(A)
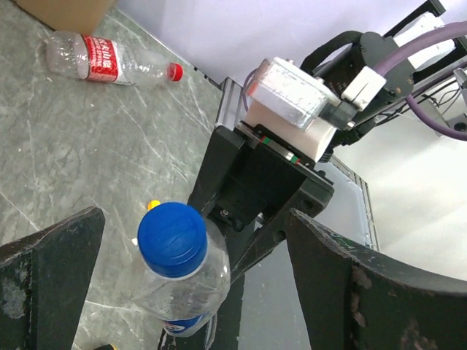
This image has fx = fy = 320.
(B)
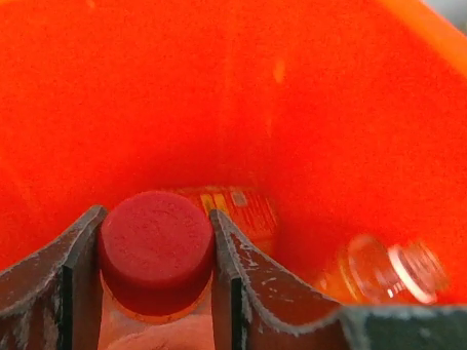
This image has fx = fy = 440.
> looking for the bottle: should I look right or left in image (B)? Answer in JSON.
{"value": "right"}
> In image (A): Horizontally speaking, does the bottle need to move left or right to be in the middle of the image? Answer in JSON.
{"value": "right"}
